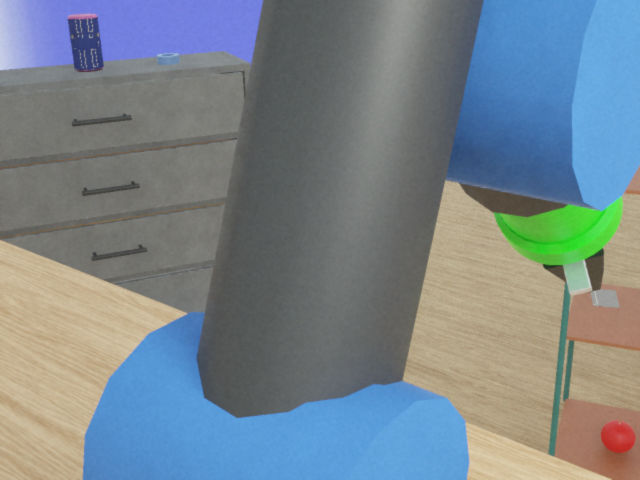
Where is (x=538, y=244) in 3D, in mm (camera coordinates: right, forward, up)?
(120, 435, -2)

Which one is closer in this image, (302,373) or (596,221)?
(302,373)

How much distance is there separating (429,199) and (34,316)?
2.094 ft

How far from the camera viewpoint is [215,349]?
0.920 feet

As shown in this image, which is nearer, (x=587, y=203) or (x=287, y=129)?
(x=287, y=129)

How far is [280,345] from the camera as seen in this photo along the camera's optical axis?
26.7 cm

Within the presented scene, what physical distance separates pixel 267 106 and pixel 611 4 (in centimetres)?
12.5

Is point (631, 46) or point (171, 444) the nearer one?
point (171, 444)

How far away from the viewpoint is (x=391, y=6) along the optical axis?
0.835 ft

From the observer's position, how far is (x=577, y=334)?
5.224 ft

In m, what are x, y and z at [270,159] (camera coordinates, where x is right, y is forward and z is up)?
(-0.017, 0.268, 0.027)

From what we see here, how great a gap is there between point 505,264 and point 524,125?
250.2cm

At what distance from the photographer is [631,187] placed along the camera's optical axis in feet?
4.762

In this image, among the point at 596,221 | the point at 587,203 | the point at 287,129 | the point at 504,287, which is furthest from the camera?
the point at 504,287

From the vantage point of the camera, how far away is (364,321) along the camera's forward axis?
0.268 meters

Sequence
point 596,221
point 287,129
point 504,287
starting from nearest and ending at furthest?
1. point 287,129
2. point 596,221
3. point 504,287

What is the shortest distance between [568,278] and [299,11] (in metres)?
0.255

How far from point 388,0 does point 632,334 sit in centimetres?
148.7

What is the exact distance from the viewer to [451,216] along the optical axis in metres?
3.168

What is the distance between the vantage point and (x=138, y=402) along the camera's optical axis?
0.293m

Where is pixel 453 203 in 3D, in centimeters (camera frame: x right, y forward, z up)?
(55.8, 331.2, 15.3)

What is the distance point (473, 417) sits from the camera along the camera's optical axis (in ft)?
6.204
